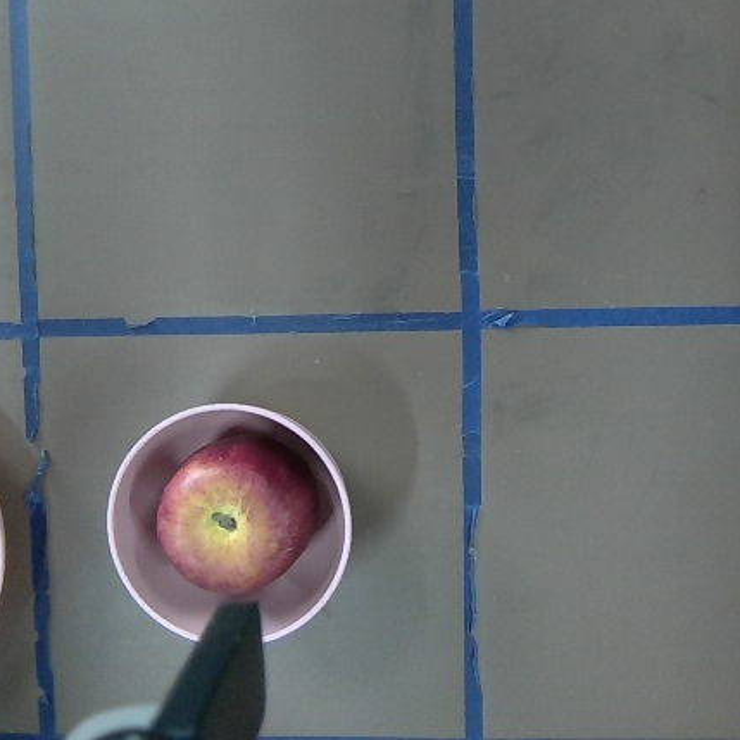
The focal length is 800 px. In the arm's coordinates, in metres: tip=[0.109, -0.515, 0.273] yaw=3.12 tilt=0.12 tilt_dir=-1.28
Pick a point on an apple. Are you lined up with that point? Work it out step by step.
Apple: pixel (237, 507)
Going straight down, the gripper lands at: (488, 440)
Gap right in the picture ≈ -0.118 m
Gap up in the picture ≈ -0.021 m
Picture right, in the arm's axes = (cos(yaw), sin(yaw)) = (cos(3.12), sin(3.12)) = (-1.000, 0.022)
Picture up, in the arm's axes = (-sin(yaw), cos(yaw)) = (-0.022, -1.000)
Move = gap right · picture right + gap up · picture up = -0.118 · (-1.000, 0.022) + (-0.021) · (-0.022, -1.000) = (0.118, 0.018) m
Target = tip + move = (0.109, -0.515) + (0.118, 0.018) = (0.227, -0.497) m
Distance to move = √(0.118² + 0.018²) = 0.119 m
Lined up (within 0.02 m)? 0.119 ≥ 0.02, so no
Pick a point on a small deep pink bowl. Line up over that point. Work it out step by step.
Small deep pink bowl: pixel (294, 597)
Going straight down, the gripper lands at: (488, 440)
Gap right in the picture ≈ -0.100 m
Gap up in the picture ≈ -0.073 m
Picture right, in the arm's axes = (cos(yaw), sin(yaw)) = (cos(3.12), sin(3.12)) = (-1.000, 0.022)
Picture up, in the arm's axes = (-sin(yaw), cos(yaw)) = (-0.022, -1.000)
Move = gap right · picture right + gap up · picture up = -0.100 · (-1.000, 0.022) + (-0.073) · (-0.022, -1.000) = (0.102, 0.071) m
Target = tip + move = (0.109, -0.515) + (0.102, 0.071) = (0.211, -0.444) m
Distance to move = √(0.102² + 0.071²) = 0.124 m
Lined up already (within 0.02 m)? 0.124 ≥ 0.02, so no
